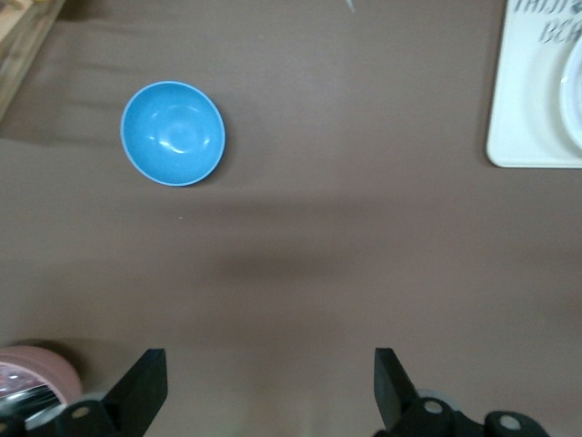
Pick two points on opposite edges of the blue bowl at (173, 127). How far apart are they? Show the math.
Actual span ≈ 13.6 cm
Edges: (173, 81), (173, 185)
Span in pixels = 185 − 81 = 104 px
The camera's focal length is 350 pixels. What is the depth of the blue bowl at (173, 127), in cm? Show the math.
Distance from the camera = focal length × actual span / span in pixels = 350 × 13.6 / 104 = 45.8 cm
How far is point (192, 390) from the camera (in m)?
0.614
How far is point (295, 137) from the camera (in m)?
0.520
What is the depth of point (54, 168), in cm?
51.3
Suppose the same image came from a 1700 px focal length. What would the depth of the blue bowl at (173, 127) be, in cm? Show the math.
Distance from the camera = focal length × actual span / span in pixels = 1700 × 13.6 / 104 = 222.3 cm
